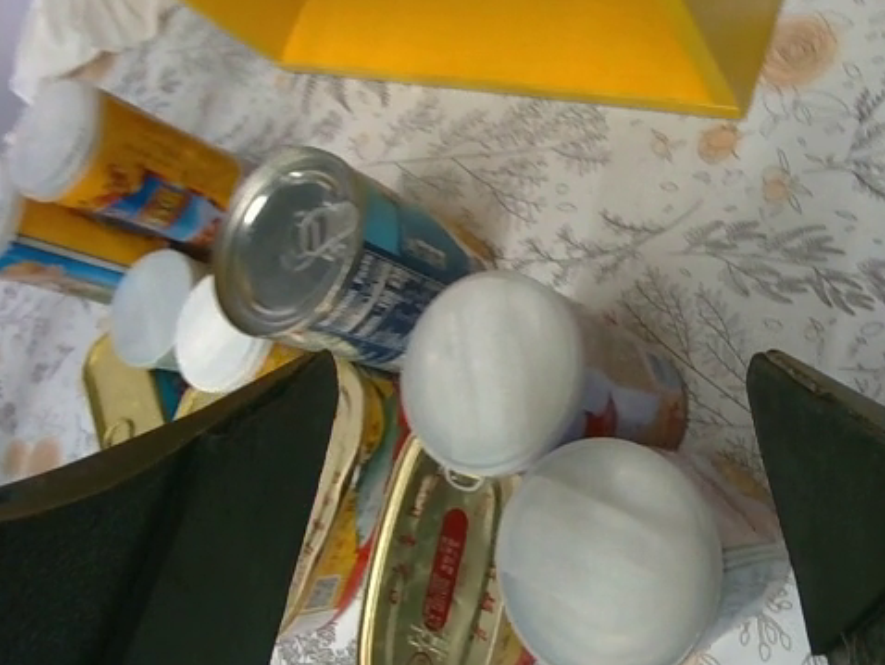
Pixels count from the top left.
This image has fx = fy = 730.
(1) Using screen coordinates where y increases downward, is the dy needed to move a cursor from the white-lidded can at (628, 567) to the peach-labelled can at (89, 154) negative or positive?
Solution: negative
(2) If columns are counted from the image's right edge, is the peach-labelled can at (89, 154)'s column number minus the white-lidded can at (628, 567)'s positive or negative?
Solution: positive
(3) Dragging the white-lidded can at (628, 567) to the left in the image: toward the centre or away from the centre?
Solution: toward the centre
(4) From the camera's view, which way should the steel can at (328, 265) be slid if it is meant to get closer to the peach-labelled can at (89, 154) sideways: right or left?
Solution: left
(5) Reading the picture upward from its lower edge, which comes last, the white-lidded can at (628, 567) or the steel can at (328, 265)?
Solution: the steel can
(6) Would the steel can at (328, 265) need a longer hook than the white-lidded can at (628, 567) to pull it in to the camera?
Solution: yes
